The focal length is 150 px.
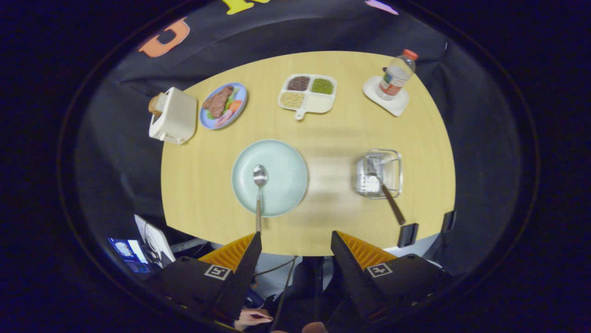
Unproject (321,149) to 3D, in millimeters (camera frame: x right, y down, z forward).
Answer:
(54, -56, 361)

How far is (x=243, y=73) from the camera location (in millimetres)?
443

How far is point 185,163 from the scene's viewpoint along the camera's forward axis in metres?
0.427

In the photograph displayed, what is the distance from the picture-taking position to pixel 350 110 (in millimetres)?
366

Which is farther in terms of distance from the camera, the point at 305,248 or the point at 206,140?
the point at 206,140

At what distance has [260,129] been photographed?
395 millimetres

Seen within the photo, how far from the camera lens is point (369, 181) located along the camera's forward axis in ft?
1.042

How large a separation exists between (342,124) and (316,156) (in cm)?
12.2

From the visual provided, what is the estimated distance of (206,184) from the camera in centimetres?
39.7

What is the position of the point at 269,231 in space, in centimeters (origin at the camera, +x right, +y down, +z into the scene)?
(-7.8, 18.7, 34.9)

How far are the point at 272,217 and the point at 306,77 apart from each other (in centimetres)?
48.1

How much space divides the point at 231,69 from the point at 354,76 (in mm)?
518

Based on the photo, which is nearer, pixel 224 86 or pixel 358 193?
pixel 358 193

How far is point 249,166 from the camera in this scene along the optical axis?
1.227 ft

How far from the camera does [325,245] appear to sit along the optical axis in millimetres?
323

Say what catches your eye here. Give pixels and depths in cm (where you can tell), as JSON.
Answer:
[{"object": "plastic bottle", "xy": [396, 76], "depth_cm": 22.2}, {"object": "white toaster", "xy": [174, 115]}, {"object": "wire cutlery holder", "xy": [378, 173]}, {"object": "spoon", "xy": [259, 192], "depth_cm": 35.6}, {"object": "white divided tray", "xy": [307, 94], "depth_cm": 37.3}, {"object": "pale green plate", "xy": [286, 178], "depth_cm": 36.0}]

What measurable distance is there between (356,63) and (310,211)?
1.964 ft

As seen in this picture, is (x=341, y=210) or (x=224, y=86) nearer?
(x=341, y=210)
